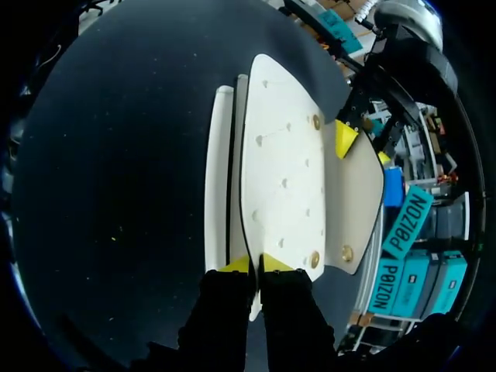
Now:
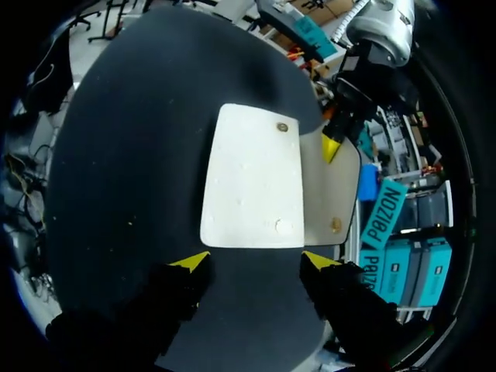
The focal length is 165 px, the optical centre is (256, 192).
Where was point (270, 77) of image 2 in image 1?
[309, 58]
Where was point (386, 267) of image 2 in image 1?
[403, 278]
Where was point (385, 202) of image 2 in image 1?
[410, 210]
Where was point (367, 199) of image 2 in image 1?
[393, 205]
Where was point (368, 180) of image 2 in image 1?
[394, 185]
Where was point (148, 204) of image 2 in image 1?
[145, 208]
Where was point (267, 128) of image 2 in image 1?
moved
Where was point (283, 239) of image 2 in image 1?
moved
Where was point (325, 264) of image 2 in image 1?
on the gripper
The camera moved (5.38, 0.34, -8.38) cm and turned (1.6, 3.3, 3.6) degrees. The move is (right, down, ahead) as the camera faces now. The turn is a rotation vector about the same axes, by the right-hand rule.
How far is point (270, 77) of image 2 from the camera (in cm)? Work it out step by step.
Same point in image 1: (309, 58)
Lens distortion: too large to triangulate
Depth by eye: about 38.8 cm
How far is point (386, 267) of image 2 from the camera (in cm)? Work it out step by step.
Same point in image 1: (403, 278)
Lens distortion: too large to triangulate
Depth by eye: about 60.6 cm
